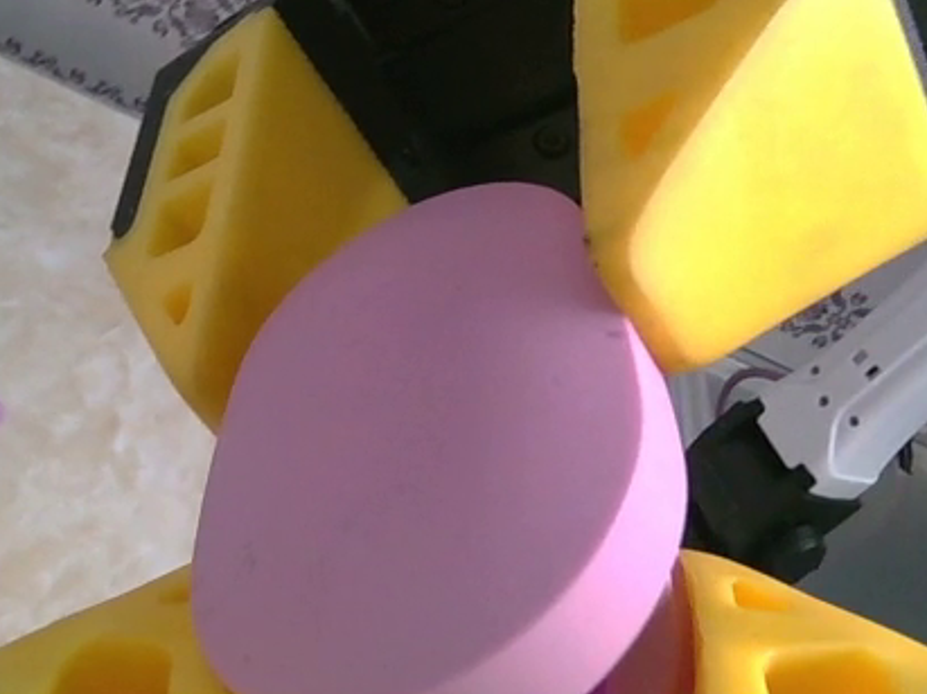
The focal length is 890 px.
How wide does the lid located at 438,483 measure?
~4.1 cm
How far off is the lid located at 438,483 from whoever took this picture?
~6.7 cm
